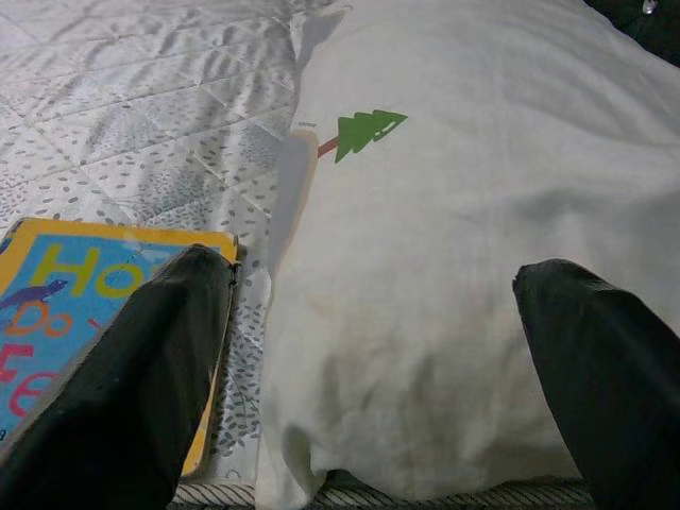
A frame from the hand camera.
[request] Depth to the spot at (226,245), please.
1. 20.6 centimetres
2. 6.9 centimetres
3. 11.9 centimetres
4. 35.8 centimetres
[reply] 4
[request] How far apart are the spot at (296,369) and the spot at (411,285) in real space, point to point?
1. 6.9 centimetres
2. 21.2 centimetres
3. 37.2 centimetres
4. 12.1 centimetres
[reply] 1
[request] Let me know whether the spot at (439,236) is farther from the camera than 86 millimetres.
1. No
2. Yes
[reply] 2
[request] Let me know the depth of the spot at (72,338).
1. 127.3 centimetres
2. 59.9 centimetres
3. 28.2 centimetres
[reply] 3
